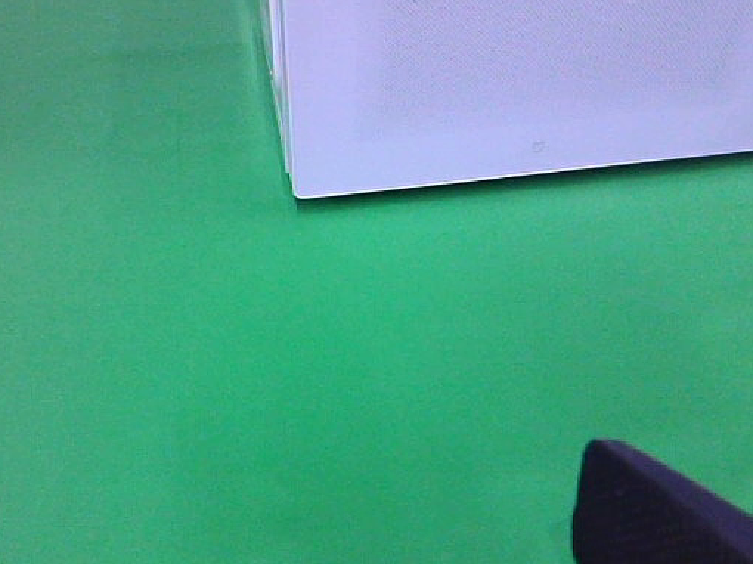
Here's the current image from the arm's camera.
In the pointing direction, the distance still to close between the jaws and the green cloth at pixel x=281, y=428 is 0.275 m.
